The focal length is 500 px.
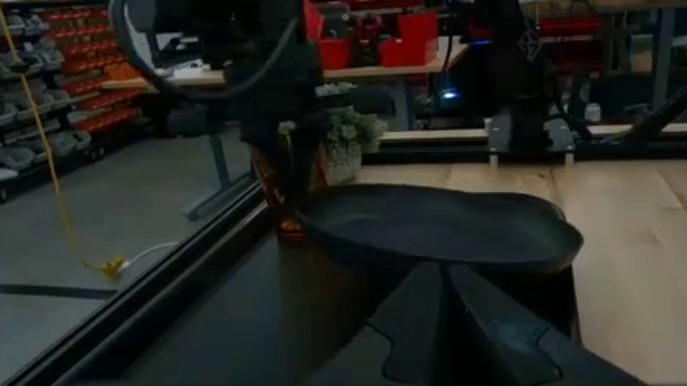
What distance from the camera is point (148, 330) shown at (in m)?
0.443

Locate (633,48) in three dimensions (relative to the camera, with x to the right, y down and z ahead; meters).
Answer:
(1.585, -0.792, 2.580)

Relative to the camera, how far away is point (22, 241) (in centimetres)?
291.6

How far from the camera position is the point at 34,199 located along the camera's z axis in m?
3.591

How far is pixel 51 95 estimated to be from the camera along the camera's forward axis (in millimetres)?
4083

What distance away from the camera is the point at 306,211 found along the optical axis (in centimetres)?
44.5

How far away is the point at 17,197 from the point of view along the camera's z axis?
12.043ft

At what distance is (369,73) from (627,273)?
6.294 ft

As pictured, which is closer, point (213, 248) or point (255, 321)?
point (255, 321)

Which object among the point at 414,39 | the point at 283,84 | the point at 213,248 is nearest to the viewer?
the point at 283,84

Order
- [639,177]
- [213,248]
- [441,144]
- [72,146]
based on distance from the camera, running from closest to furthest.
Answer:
[213,248]
[639,177]
[441,144]
[72,146]

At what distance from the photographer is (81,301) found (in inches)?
87.12

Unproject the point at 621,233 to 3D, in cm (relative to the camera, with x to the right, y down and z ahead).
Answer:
(29.0, 4.2, 49.2)

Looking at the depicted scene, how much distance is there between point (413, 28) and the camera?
2.195 meters

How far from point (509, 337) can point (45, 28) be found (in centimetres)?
478.6

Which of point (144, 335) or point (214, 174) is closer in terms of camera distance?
point (144, 335)

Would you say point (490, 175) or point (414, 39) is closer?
point (490, 175)

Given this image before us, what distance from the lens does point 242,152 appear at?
3843mm

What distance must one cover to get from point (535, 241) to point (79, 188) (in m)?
3.819

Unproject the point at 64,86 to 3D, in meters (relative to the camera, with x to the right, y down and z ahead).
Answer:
(-2.151, -0.830, 4.201)

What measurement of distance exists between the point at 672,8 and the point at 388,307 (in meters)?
2.495

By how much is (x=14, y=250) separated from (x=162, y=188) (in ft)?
2.961

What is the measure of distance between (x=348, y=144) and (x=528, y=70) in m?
0.262
